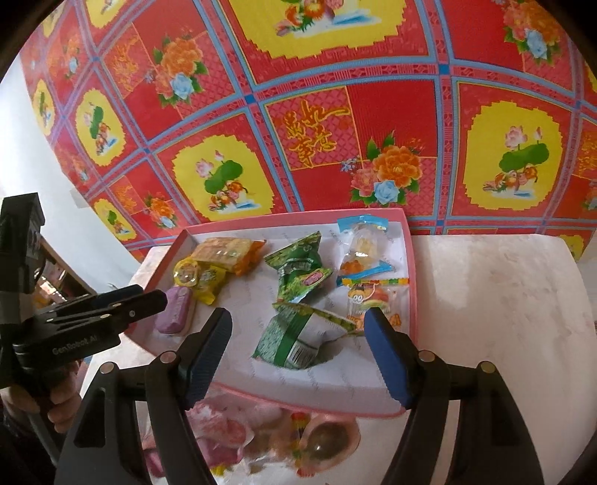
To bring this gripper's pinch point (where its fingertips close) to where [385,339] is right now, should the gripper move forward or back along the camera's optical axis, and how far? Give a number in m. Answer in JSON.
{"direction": "back", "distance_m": 0.043}

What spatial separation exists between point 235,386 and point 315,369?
6.9 centimetres

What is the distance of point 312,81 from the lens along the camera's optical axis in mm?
132

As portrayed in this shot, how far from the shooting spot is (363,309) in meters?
0.153

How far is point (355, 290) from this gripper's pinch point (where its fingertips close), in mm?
56

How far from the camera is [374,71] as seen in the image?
0.378ft

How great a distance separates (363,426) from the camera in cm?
11.6

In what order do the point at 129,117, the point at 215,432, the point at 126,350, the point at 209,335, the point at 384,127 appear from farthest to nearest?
the point at 126,350 → the point at 129,117 → the point at 384,127 → the point at 215,432 → the point at 209,335

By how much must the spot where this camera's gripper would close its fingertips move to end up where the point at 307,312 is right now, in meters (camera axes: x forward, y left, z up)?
(0.013, -0.004, -0.003)

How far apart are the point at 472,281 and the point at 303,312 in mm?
148

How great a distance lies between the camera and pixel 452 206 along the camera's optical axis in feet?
0.589

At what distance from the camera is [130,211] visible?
300mm

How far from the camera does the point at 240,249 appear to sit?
0.782 ft

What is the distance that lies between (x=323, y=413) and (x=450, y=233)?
0.683ft

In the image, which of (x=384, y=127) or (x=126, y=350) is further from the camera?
(x=126, y=350)

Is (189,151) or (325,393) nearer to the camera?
(325,393)

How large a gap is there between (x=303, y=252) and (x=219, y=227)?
13.9 centimetres

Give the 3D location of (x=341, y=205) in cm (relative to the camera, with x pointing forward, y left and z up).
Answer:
(21.8, -4.1, 4.3)

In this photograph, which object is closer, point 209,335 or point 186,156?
point 209,335

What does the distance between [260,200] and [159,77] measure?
0.171 meters

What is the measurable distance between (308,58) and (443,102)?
3.97 inches

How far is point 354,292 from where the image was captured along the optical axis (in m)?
0.166

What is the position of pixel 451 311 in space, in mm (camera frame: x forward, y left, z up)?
(149, -121, -49)

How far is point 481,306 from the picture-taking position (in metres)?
0.139

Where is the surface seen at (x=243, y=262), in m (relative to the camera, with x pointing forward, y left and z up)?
(0.231, 0.056, -0.013)

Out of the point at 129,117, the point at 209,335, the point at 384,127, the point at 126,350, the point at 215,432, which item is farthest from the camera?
the point at 126,350

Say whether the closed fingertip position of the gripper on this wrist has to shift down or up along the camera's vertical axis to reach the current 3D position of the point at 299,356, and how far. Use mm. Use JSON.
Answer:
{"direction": "down", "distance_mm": 30}
